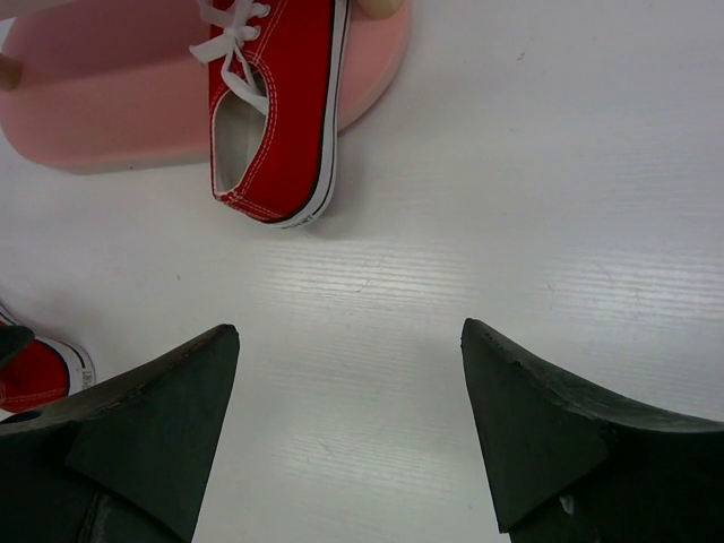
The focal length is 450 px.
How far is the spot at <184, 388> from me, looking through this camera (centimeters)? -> Around 10.6 centimeters.
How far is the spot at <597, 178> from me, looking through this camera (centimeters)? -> Around 27.1 centimeters.
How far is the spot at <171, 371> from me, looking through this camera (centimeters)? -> Around 10.0 centimeters.
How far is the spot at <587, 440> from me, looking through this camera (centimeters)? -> Around 6.6 centimeters.
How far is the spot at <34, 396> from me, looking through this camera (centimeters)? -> Around 34.5 centimeters.
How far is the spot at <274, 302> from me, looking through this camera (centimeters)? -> Around 33.4 centimeters.
